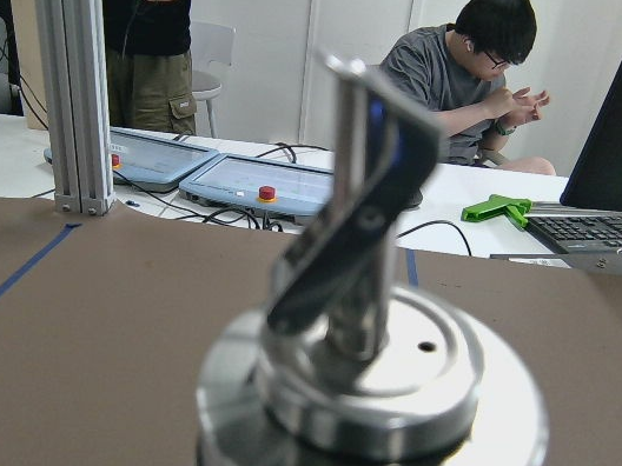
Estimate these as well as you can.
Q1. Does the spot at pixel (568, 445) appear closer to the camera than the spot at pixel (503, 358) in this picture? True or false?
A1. false

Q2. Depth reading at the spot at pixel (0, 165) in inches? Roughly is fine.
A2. approx. 41 inches

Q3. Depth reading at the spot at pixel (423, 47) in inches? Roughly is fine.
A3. approx. 65 inches

